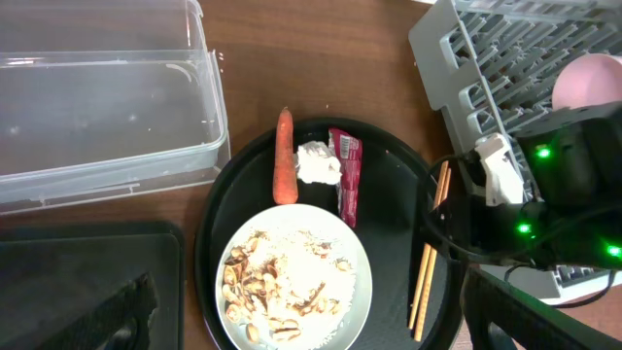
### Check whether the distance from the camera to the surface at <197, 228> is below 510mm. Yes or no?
yes

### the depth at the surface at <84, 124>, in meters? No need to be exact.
The camera is 0.37m from the surface at <84, 124>.

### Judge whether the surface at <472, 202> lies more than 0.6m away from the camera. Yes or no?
no

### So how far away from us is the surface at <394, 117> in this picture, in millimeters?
The surface at <394, 117> sits about 507mm away.

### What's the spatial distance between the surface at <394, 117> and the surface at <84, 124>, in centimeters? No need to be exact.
Best guess: 43cm.

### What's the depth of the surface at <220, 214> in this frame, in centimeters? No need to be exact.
Around 38cm.

